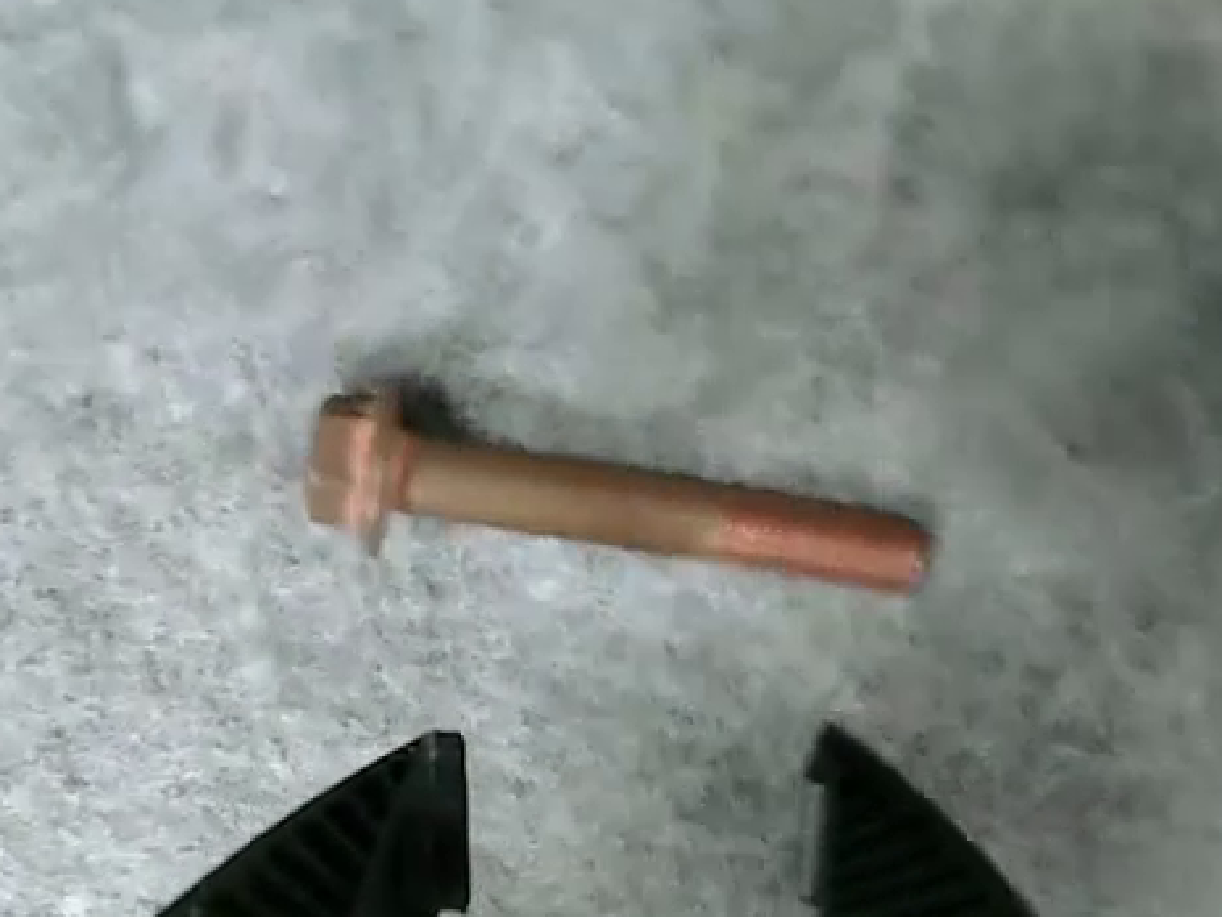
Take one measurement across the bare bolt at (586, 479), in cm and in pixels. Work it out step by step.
Actual size ≈ 6.6 cm
Edge pixels: (311, 457), (844, 500)
Size in the image = sqrt((844 - 311)^2 + (500 - 457)^2) = 535 px
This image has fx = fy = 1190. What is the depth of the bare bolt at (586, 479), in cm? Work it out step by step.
Depth = focal length * actual size / size in the image = 1190 * 6.6 / 535 = 14.7 cm
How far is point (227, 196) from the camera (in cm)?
13.4
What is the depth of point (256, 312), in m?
0.142
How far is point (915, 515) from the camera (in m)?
0.151
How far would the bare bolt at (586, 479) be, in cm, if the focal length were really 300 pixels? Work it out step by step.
Depth = focal length * actual size / size in the image = 300 * 6.6 / 535 = 3.7 cm
